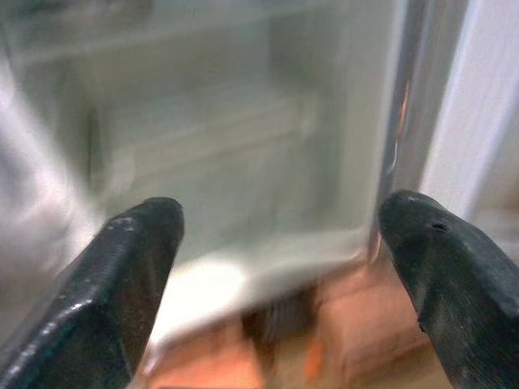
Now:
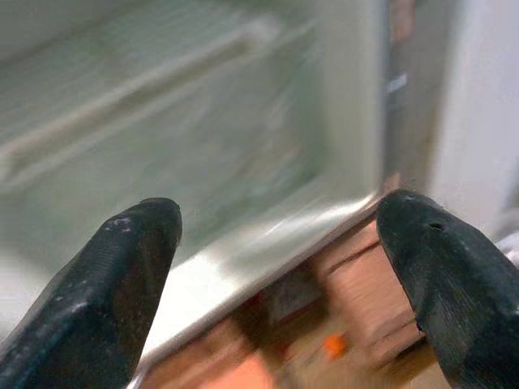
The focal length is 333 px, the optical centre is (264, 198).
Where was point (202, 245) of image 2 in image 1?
[225, 260]
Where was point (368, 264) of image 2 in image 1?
[352, 299]
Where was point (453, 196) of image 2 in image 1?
hidden
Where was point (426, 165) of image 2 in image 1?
hidden
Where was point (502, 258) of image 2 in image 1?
on the gripper
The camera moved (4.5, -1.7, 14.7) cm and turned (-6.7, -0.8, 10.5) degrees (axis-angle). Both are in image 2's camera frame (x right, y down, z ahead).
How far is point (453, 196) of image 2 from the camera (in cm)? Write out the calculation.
In image 1: hidden, so can't triangulate
Estimated depth ≈ 35.4 cm
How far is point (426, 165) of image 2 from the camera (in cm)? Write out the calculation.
In image 1: hidden, so can't triangulate
Estimated depth ≈ 37.7 cm
